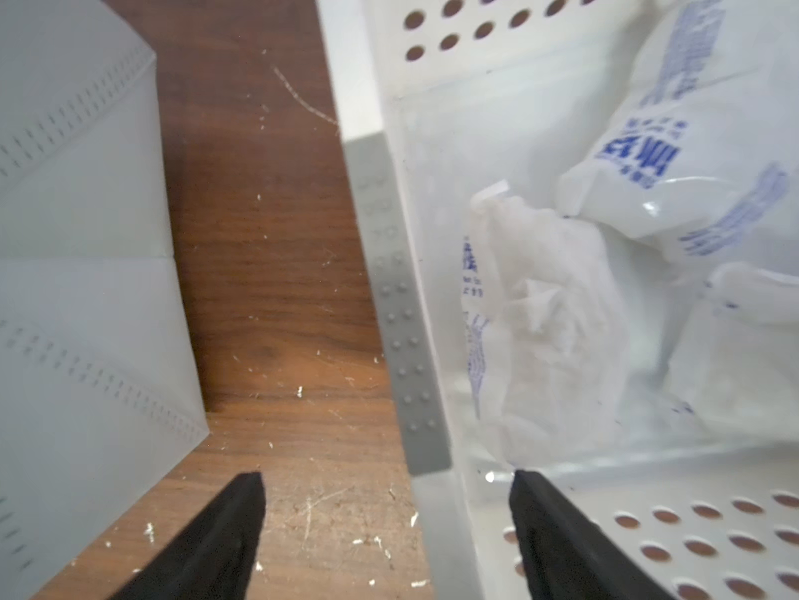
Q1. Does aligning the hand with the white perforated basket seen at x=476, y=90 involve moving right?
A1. Yes

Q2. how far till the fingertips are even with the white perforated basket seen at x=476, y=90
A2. About 13 cm

